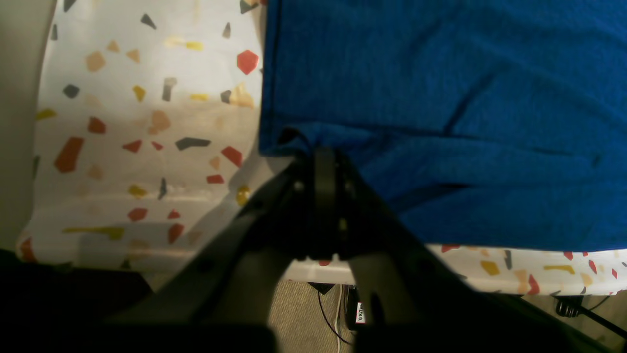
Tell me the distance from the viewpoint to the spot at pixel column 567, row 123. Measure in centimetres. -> 19.1 centimetres.
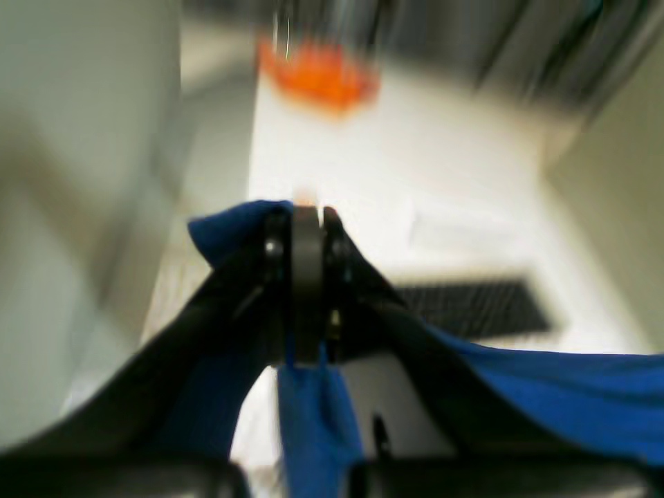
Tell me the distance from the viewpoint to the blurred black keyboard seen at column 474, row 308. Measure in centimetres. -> 60.1 centimetres.
